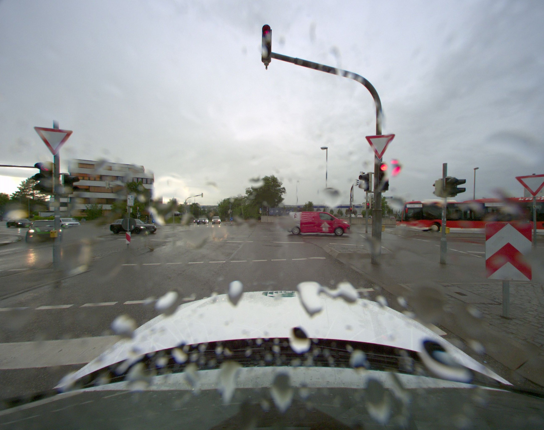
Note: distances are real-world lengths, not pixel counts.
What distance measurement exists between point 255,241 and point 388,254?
688 centimetres

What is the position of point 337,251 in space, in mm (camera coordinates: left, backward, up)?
(-2333, -7654, -1411)

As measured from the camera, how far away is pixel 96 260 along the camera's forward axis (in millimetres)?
6655

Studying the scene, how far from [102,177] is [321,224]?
219ft

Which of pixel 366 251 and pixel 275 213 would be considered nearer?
pixel 366 251

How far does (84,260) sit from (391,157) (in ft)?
33.8

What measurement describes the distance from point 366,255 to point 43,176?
10.2 m

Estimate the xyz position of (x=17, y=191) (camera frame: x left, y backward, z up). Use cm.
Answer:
(9453, -7455, 796)

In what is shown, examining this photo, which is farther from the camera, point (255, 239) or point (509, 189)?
point (255, 239)

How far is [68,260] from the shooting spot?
6.73 m

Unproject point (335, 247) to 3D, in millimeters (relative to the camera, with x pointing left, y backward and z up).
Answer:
(-2493, -8542, -1394)

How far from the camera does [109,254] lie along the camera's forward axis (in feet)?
26.5

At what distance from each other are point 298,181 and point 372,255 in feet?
109

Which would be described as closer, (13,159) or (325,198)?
(13,159)

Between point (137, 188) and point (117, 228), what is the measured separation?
54.8 m

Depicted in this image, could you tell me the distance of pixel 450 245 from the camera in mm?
2985

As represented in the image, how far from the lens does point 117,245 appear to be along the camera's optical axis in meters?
8.61

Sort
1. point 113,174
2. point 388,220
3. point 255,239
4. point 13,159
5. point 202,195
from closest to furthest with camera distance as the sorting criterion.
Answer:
point 13,159
point 255,239
point 388,220
point 202,195
point 113,174

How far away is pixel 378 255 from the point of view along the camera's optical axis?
7.46 m

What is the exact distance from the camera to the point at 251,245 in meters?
10.4

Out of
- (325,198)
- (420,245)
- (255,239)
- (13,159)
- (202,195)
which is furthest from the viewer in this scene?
(202,195)

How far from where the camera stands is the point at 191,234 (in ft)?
60.1

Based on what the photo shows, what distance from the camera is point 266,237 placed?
14644 mm
